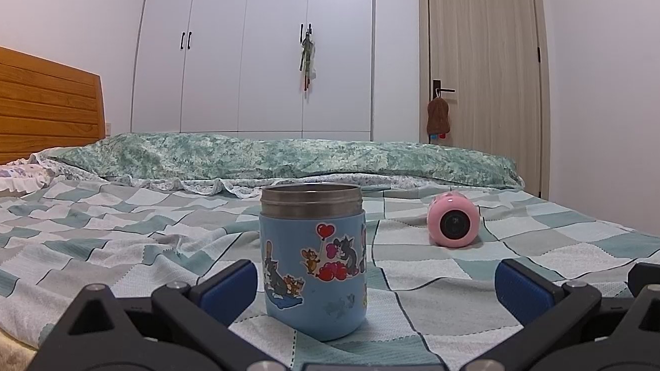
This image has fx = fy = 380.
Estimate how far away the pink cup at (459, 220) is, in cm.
57.4
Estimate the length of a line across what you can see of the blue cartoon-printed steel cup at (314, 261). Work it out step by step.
Physical span ~ 7.6 cm
Endpoints: (262, 264), (366, 260)
Span in the image = sqrt((366 - 262)**2 + (264 - 260)**2) = 104 px
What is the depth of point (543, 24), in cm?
236.1
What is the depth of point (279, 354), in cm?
22.1
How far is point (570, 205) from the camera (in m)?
2.188
